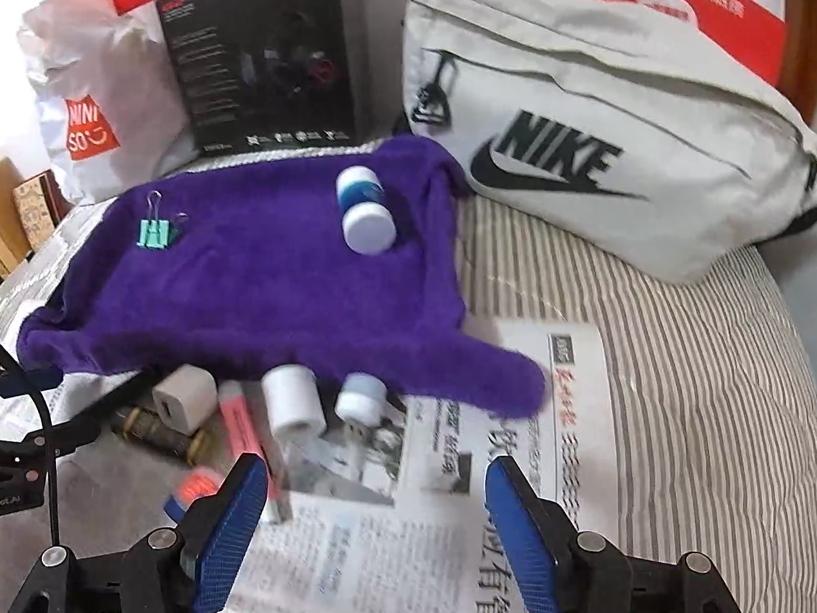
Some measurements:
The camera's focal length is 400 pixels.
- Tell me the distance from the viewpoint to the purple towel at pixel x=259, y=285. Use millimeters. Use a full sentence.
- The z-distance from the camera to the purple towel at pixel x=259, y=285 is 275mm.
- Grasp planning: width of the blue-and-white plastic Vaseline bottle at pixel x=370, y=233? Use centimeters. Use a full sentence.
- To grasp the blue-and-white plastic Vaseline bottle at pixel x=370, y=233, the gripper must open about 3.0cm.
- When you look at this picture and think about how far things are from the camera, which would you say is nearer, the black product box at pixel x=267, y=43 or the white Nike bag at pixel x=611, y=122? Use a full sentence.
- Of the black product box at pixel x=267, y=43 and the white Nike bag at pixel x=611, y=122, the camera is closer to the white Nike bag.
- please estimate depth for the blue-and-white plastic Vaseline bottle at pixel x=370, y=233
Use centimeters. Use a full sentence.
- The camera sees the blue-and-white plastic Vaseline bottle at pixel x=370, y=233 at a depth of 26.7cm.
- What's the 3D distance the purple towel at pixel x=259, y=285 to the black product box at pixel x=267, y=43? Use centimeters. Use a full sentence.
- Measured in 3D, the distance from the purple towel at pixel x=259, y=285 to the black product box at pixel x=267, y=43 is 27.3cm.
